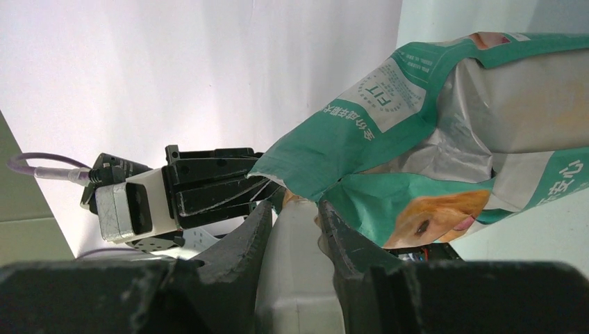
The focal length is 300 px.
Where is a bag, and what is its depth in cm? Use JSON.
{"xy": [444, 146], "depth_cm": 21.5}
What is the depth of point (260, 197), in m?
0.31
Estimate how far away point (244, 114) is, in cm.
77.7
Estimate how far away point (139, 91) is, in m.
0.71
